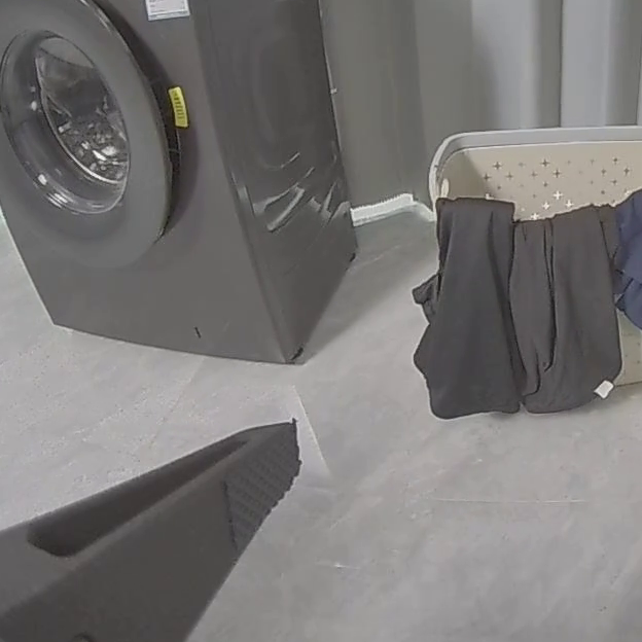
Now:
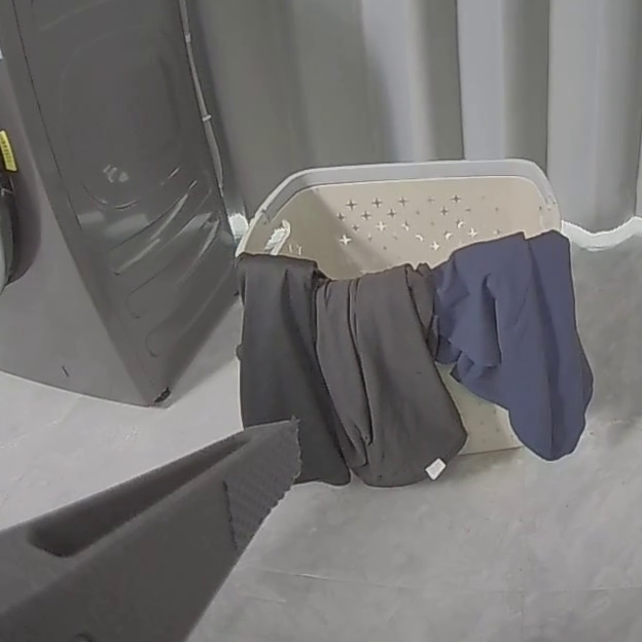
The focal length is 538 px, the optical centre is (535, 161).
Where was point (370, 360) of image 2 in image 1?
[562, 289]
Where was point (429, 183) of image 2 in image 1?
[569, 147]
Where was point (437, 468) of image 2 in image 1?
[605, 389]
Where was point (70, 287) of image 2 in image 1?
[226, 244]
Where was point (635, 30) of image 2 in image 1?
out of view
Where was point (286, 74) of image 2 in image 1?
[402, 54]
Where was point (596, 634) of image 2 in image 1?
out of view
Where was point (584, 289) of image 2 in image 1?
out of view
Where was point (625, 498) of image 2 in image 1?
out of view
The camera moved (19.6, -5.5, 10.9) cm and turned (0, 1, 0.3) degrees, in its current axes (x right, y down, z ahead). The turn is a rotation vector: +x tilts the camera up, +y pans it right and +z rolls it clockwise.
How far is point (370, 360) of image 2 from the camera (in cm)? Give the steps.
In image 1: (562, 289)
Lens distortion: too large to triangulate
Estimated depth ≈ 53.4 cm
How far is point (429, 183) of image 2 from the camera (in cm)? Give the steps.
In image 1: (569, 147)
Lens distortion: small
With the camera's turn undone = (569, 147) rotated by (0, -1, -0.3) degrees = (560, 147)
Shift in x = 560 - 429 = 131 px
Pixels from centre = 560 - 535 = 25 px
Depth = (focal length * move right - pixels from centre * move ahead) / shift = (538 * 19.6 - 25 * 10.9) / 131 = (10544.8 - 272.5) / 131 = 10272.3 / 131 = 78.4 cm
